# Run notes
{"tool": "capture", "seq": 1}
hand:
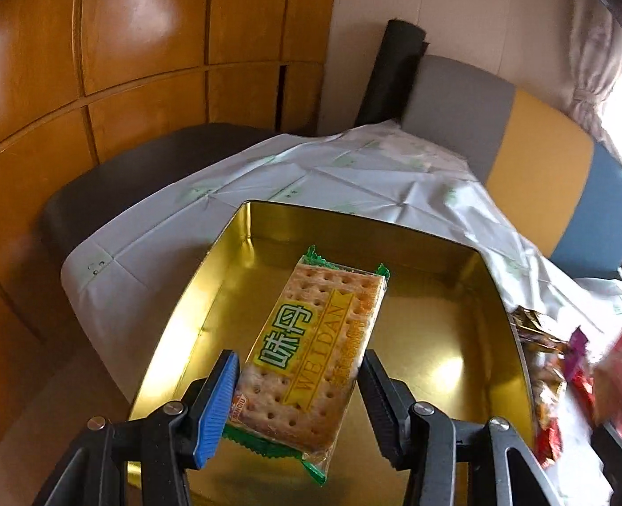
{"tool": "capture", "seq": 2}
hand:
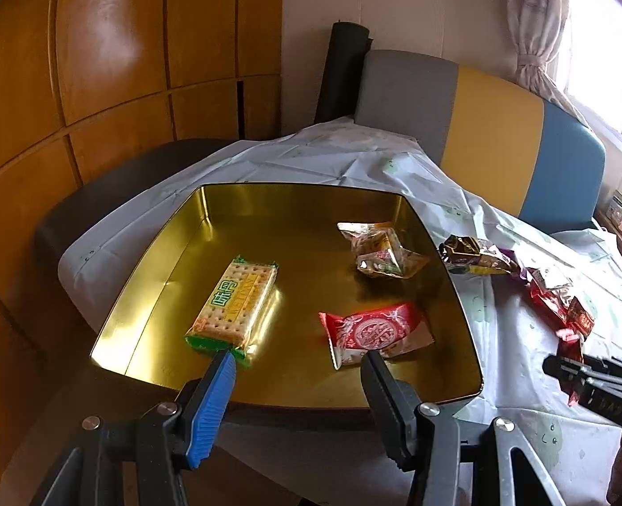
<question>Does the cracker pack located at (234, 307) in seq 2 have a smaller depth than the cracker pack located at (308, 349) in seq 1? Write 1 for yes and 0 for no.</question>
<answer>0</answer>
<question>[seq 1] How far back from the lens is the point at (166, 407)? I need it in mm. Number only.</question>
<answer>67</answer>
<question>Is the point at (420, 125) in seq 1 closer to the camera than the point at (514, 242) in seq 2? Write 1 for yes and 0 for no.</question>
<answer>0</answer>
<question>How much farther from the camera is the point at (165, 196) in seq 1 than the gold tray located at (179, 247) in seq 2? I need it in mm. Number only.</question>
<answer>72</answer>
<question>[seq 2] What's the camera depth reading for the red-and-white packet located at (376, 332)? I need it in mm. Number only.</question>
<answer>203</answer>
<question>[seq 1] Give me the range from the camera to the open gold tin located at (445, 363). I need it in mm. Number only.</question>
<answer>216</answer>
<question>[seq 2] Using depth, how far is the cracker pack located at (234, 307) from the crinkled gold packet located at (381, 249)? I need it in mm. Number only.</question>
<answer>150</answer>
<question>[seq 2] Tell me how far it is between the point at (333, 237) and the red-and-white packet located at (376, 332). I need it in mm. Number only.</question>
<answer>158</answer>
